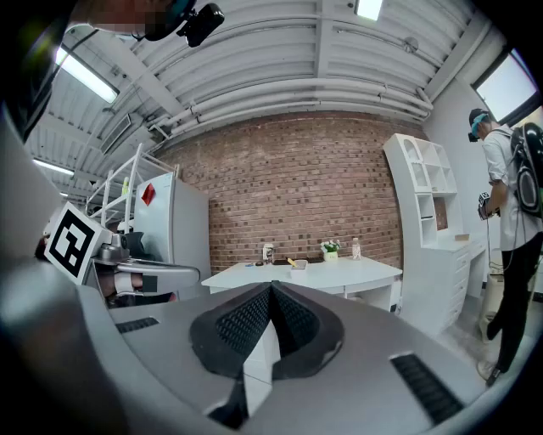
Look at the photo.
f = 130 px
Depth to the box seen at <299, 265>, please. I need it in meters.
roughly 0.797 m
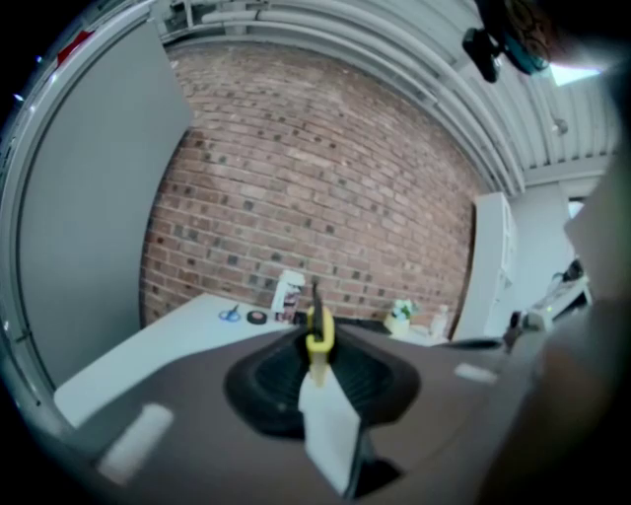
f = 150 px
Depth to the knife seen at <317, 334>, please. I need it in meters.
roughly 0.082 m
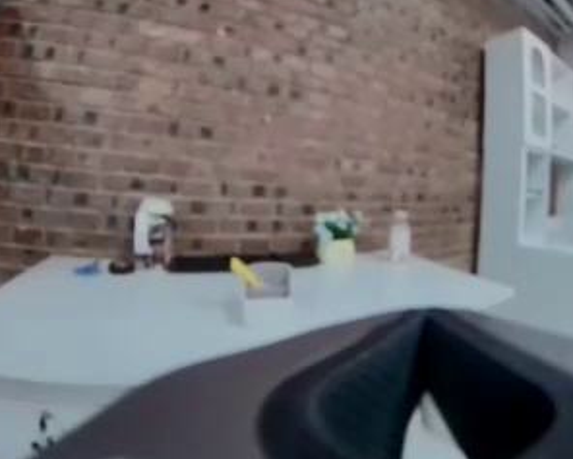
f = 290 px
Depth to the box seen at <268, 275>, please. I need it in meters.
roughly 0.657 m
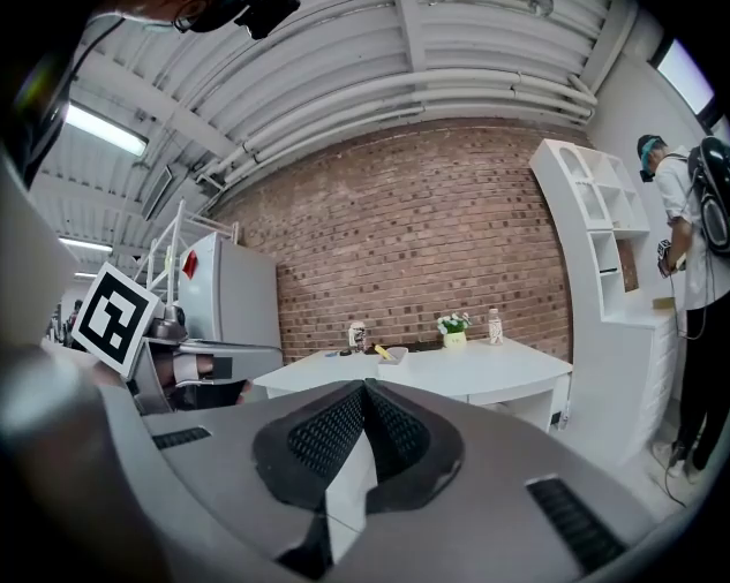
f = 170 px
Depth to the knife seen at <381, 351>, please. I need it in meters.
roughly 0.646 m
